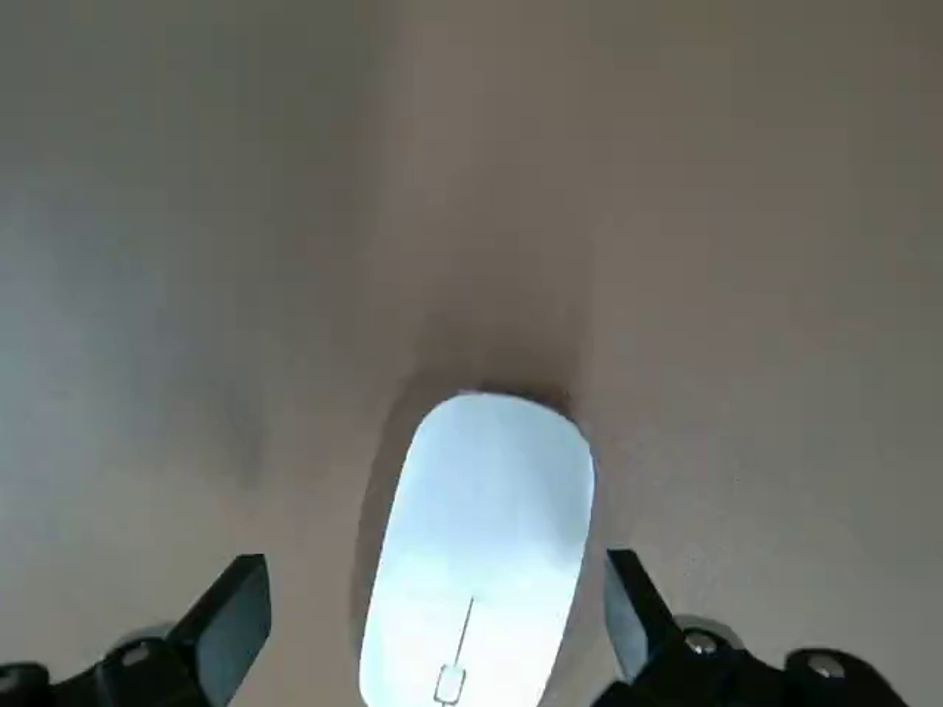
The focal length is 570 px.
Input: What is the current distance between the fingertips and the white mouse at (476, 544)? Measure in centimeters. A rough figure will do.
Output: 1
